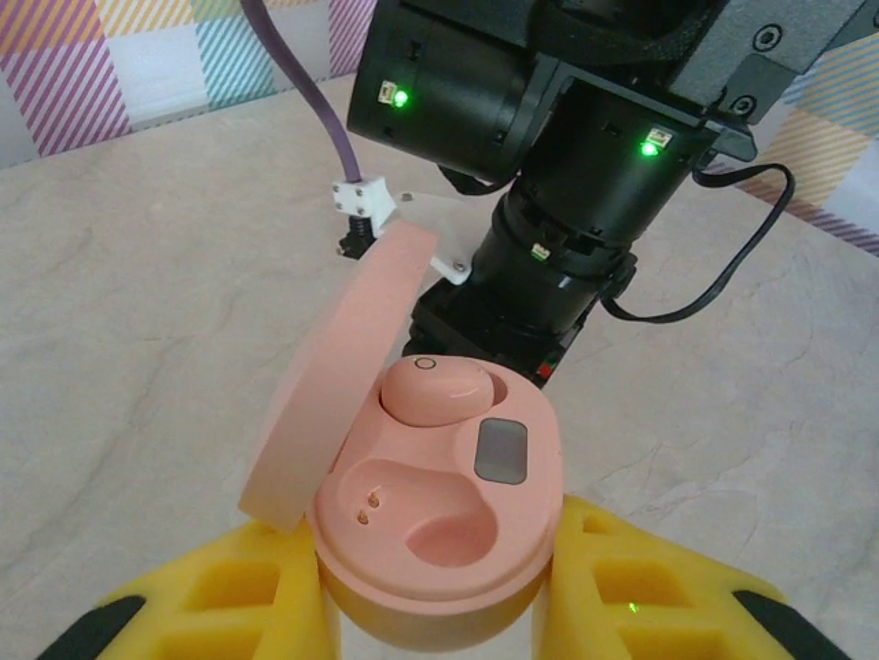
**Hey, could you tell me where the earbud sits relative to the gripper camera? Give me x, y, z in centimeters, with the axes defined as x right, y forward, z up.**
0.1, 9.7, -1.1

